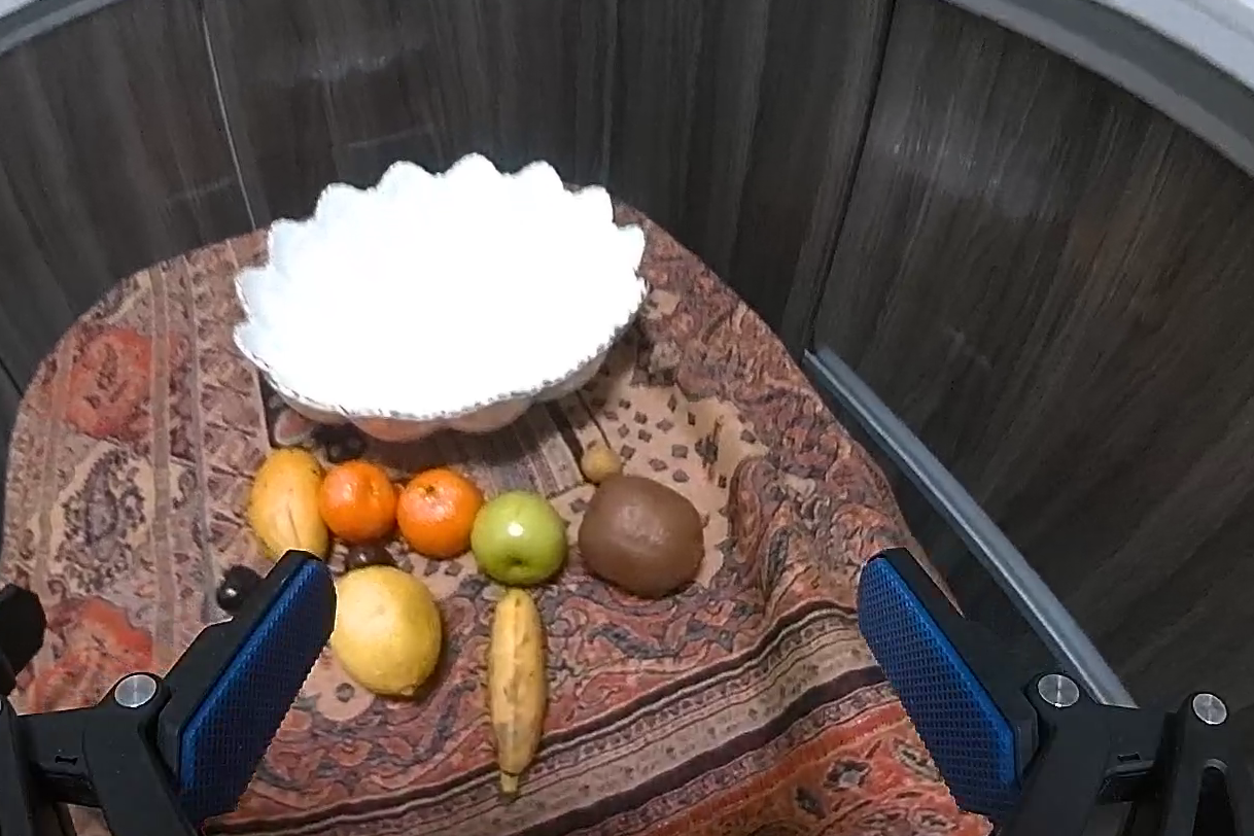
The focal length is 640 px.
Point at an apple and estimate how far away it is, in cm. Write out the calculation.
Pixel: (520, 540)
Opposite edges: (518, 491), (518, 586)
Span in the image = 586 - 491 = 95 px
Real span ~ 4.8 cm
Distance from the camera = focal length * real span / span in the image = 640 * 4.8 / 95 = 32.3 cm
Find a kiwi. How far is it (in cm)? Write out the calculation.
Pixel: (639, 530)
Opposite edges: (587, 509), (699, 565)
Span in the image = sqrt((699 - 587)**2 + (565 - 509)**2) = 125 px
Real span ~ 6.2 cm
Distance from the camera = focal length * real span / span in the image = 640 * 6.2 / 125 = 31.7 cm
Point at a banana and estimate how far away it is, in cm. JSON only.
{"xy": [520, 637], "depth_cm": 27.3}
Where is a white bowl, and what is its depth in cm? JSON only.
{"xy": [457, 298], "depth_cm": 47.9}
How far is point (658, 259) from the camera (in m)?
0.510
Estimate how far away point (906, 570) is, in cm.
9.6
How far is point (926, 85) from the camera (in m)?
0.341
